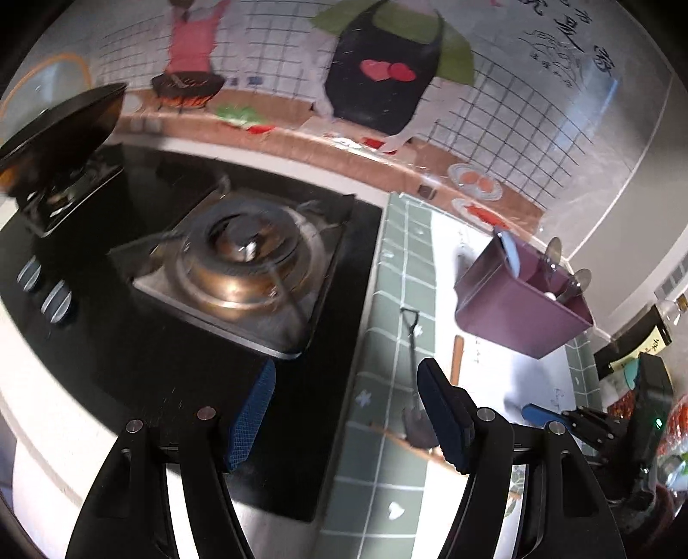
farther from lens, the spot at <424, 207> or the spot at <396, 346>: the spot at <424, 207>
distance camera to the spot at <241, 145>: 432 millimetres
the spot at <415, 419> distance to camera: 216 millimetres
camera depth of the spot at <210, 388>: 182 millimetres
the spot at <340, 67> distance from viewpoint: 316 millimetres
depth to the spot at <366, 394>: 217 millimetres
